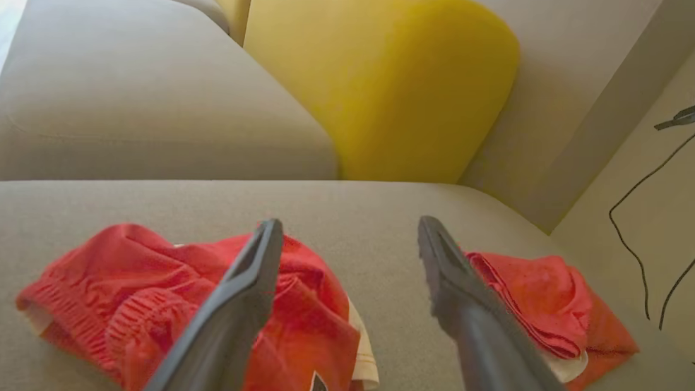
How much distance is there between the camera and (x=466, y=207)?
618mm

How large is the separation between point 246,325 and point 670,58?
95.9cm

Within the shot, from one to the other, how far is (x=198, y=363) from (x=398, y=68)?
69.5cm

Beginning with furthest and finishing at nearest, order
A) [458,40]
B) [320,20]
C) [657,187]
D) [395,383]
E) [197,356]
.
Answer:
[320,20] > [657,187] > [458,40] > [395,383] > [197,356]

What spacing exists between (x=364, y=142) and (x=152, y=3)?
0.92m

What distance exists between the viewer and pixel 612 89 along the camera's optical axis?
25.83 inches

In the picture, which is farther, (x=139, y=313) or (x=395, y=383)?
(x=395, y=383)

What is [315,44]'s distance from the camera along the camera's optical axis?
3.080 feet

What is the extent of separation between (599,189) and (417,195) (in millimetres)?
579

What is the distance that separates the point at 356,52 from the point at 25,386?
76.3 cm

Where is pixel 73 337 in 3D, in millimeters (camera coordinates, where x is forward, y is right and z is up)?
(179, -146, -76)

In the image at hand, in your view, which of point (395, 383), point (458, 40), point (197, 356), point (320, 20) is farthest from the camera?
point (320, 20)

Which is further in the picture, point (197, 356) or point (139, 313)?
point (139, 313)

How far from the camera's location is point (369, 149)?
0.75 meters

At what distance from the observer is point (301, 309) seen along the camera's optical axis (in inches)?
7.64

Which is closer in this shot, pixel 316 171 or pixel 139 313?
pixel 139 313

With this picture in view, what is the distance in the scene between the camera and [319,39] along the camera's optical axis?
3.018 ft

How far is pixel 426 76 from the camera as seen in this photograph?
680 mm

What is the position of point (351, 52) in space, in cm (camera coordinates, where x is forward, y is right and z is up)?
(79.8, 1.0, 33.0)

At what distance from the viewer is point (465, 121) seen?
2.506ft

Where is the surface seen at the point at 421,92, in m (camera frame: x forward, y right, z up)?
(0.697, 0.149, 0.207)

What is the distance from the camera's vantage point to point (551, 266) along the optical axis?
43.7 centimetres

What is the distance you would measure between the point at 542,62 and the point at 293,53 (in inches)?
26.68
